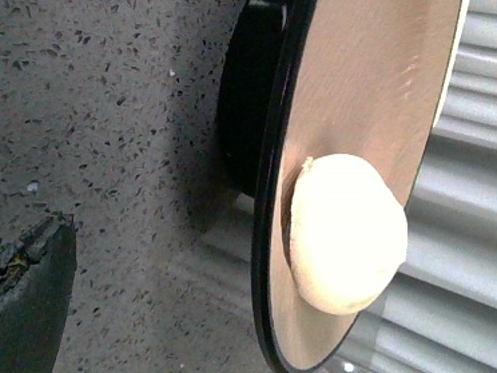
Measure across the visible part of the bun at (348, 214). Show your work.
Physical size ≈ 5.5 cm
Edges: (348, 154), (348, 314)
Size in the image = 314 − 154 = 160 px
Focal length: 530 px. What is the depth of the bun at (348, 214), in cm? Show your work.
Depth = focal length × physical size / size in the image = 530 × 5.5 / 160 = 18.2 cm
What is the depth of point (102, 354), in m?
0.162
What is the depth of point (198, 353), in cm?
22.3
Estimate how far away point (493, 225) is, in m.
0.638
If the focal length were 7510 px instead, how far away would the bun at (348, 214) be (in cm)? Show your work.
Depth = focal length × physical size / size in the image = 7510 × 5.5 / 160 = 258.2 cm
